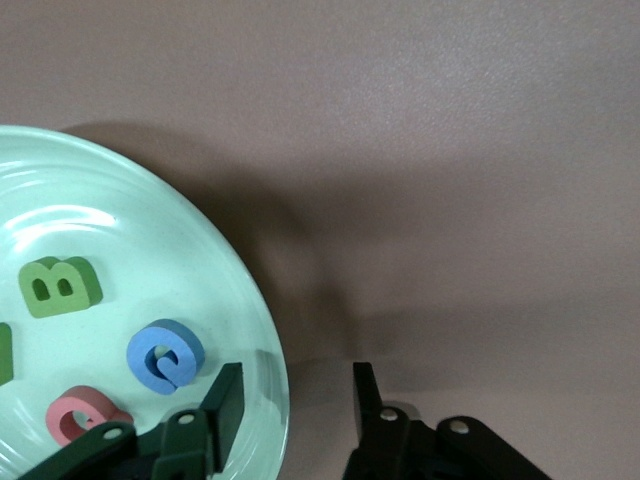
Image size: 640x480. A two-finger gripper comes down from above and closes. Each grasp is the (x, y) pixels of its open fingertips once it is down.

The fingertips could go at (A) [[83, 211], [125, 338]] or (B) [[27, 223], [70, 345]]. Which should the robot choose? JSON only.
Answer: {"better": "B", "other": "slips"}

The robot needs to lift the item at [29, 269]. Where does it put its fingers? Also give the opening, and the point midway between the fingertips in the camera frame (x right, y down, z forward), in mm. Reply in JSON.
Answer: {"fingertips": [[43, 231], [83, 331]], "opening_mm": 47, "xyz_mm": [-113, 18, 168]}

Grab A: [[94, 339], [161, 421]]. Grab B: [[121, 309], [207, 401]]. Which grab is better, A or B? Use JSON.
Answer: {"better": "B", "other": "misses"}

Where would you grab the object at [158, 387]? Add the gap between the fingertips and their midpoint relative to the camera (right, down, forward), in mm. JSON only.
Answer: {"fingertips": [[123, 311], [212, 394]], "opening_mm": 53, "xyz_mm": [-68, 49, 169]}

